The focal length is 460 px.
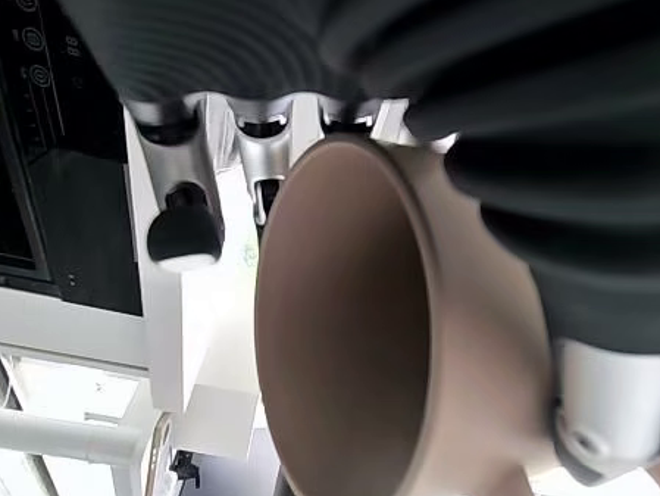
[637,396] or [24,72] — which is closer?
[637,396]

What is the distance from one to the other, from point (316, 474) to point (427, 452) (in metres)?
0.052

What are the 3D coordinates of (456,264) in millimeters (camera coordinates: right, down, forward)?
(22, 3, 79)

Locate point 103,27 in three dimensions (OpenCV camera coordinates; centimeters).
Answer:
(-3.6, -3.4, 7.9)

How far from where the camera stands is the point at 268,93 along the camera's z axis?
0.099 metres

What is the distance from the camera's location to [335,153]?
113mm

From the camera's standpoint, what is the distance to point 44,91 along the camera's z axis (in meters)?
0.418

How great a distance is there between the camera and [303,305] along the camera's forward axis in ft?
0.474

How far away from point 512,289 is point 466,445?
1.17 inches

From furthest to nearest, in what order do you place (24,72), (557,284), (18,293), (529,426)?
1. (18,293)
2. (24,72)
3. (529,426)
4. (557,284)

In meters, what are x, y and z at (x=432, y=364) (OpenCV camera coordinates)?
(0.018, 0.020, 0.078)

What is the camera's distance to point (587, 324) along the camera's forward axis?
0.217 feet

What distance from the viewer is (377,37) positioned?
65mm

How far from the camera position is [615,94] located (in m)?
0.050

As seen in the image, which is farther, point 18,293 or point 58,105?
point 18,293

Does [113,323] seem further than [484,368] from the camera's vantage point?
Yes

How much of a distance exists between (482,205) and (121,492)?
0.835m

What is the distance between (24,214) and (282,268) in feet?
1.563

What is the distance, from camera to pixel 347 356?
145 mm

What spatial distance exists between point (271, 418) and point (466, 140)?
10.2 centimetres

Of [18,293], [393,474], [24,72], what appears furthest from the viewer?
[18,293]

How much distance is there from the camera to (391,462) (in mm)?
116

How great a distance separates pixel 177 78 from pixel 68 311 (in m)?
0.611
